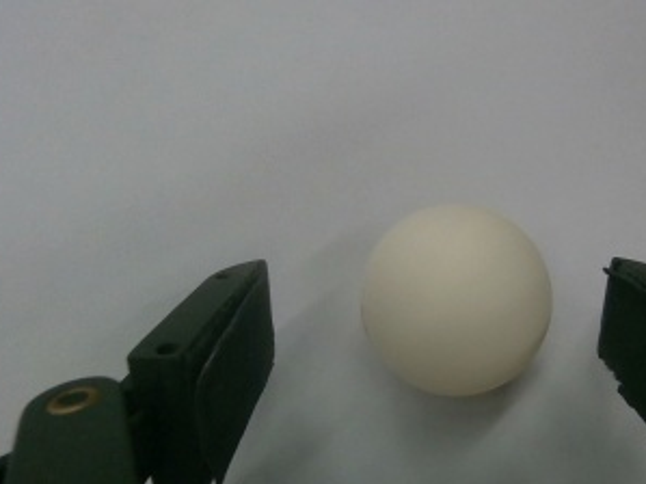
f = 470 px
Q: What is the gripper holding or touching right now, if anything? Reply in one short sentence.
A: The gripper isn't holding or touching anything.
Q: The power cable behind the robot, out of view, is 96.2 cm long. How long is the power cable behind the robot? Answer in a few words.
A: 96.2 cm
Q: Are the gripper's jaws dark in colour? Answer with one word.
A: Yes
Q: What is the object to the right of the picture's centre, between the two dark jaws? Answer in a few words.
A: A cream-white ball
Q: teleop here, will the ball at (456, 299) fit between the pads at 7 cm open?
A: yep
